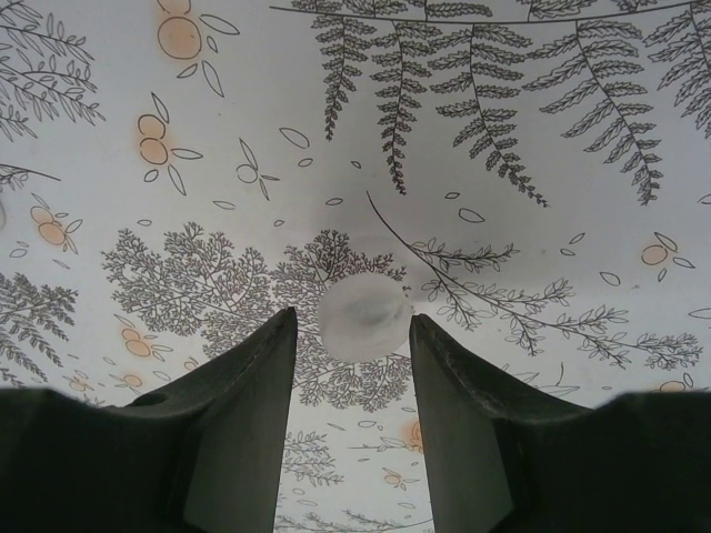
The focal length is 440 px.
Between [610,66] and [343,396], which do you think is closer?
[610,66]

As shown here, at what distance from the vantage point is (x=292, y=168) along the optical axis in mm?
138

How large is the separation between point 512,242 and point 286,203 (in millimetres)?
75

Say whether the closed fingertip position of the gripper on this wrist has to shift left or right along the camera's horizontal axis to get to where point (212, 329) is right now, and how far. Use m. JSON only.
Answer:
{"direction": "left", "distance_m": 0.059}

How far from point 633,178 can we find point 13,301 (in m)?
0.24

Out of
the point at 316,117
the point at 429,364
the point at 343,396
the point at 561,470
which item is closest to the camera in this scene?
the point at 561,470

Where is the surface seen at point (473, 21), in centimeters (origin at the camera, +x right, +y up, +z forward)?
(2.9, 6.2, 11.0)

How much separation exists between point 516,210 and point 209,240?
10.5 cm

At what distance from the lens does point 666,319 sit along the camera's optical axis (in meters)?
0.15

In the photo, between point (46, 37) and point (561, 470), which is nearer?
point (561, 470)

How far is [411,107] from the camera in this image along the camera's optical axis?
0.12m

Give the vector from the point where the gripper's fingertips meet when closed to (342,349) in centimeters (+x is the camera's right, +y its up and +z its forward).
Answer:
(-0.4, -1.4, 2.0)

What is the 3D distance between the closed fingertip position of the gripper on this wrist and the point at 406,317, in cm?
2.4

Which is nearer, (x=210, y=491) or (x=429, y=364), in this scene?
(x=210, y=491)

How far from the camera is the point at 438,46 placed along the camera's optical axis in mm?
114

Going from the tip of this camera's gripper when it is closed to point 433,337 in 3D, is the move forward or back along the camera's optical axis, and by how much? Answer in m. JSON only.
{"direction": "back", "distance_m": 0.035}

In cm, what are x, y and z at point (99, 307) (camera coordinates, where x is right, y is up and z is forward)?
(-11.0, -1.8, 18.4)

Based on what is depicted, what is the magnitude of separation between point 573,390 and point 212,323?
0.15m

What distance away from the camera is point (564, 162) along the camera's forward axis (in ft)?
0.41

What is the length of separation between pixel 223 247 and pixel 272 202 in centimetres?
2.8

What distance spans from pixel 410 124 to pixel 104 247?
12.4 cm

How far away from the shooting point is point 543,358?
16.5 cm

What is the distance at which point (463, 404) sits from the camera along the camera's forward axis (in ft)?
0.24

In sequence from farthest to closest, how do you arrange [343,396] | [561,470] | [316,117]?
[343,396]
[316,117]
[561,470]

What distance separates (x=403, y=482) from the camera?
0.724 ft

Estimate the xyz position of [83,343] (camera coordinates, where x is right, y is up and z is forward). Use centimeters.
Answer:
(-12.5, -3.6, 19.8)

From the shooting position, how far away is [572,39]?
109 mm
